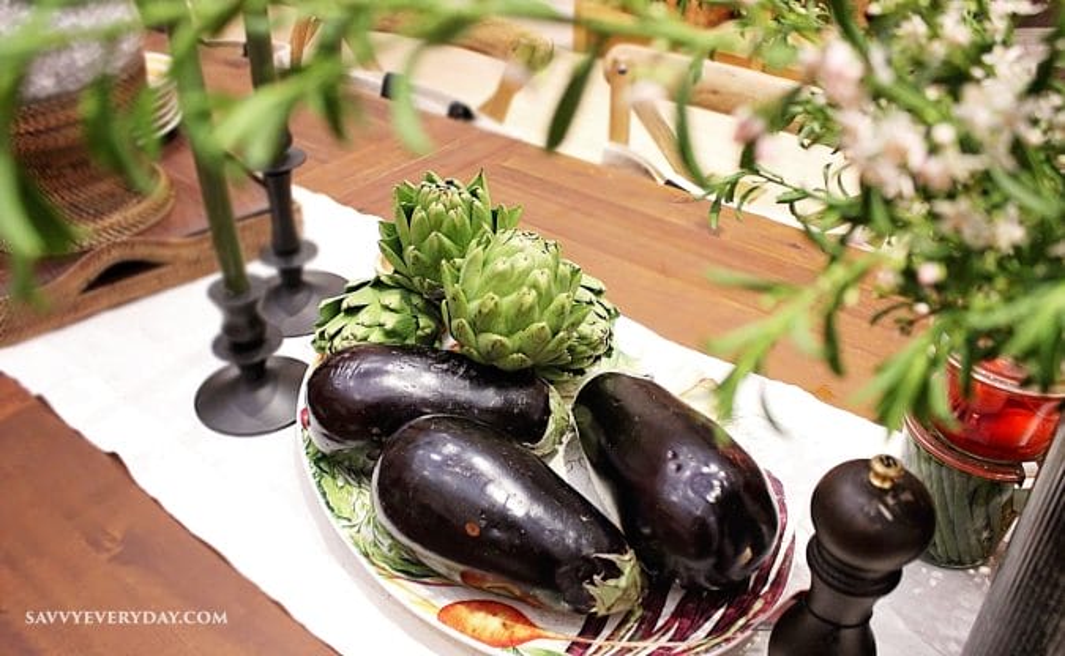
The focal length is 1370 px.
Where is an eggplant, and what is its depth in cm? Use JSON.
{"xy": [500, 519], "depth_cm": 79.6}
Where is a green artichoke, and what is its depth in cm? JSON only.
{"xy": [513, 301], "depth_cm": 86.0}
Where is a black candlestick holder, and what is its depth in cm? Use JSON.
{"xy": [291, 257], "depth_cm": 114.4}
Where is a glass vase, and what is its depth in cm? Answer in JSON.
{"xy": [963, 497], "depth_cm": 82.9}
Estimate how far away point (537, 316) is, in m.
0.868
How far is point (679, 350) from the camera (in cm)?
106.5
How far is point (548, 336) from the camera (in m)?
0.873
